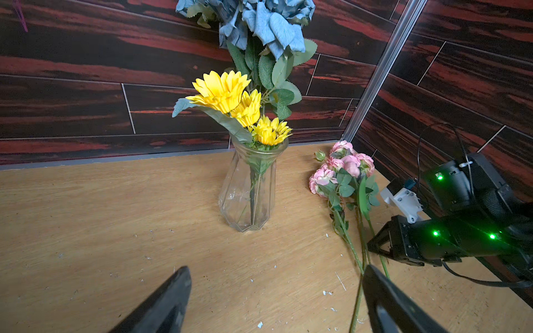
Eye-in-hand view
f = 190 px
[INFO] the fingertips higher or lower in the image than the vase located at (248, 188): lower
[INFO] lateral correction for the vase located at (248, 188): left
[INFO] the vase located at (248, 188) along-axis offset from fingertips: 197mm
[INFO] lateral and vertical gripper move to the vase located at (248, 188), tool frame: left 39mm and down 76mm
